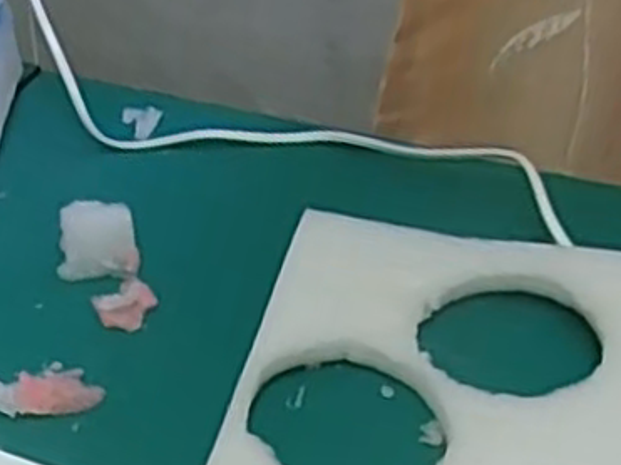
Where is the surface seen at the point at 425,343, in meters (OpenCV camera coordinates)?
(0.049, 0.050, 0.489)

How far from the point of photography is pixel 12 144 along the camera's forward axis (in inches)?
24.41

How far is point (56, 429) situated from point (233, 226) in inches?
6.09

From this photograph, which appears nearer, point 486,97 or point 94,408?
point 94,408

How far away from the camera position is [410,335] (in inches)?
19.38

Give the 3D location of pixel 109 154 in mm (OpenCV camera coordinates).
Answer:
(-117, -45, 626)

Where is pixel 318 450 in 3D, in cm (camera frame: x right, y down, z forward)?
(0.3, 8.9, 44.2)

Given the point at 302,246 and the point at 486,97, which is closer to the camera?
the point at 302,246

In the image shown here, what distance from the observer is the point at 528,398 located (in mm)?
464

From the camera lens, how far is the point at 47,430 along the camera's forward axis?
453 millimetres

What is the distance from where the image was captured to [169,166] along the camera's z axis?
612mm

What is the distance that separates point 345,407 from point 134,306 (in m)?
0.114

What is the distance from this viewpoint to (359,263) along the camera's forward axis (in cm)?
52.5

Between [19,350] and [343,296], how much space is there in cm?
15.2

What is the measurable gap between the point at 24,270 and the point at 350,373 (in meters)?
0.173

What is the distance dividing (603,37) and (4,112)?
366mm

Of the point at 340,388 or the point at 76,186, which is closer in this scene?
the point at 340,388

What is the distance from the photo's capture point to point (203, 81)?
82.6 cm

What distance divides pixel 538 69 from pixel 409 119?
0.269 ft

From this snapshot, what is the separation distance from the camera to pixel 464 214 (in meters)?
0.557

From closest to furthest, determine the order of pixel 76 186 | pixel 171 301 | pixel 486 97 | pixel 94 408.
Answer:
pixel 94 408 → pixel 171 301 → pixel 76 186 → pixel 486 97

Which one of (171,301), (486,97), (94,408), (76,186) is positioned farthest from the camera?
(486,97)

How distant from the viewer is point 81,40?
853 millimetres
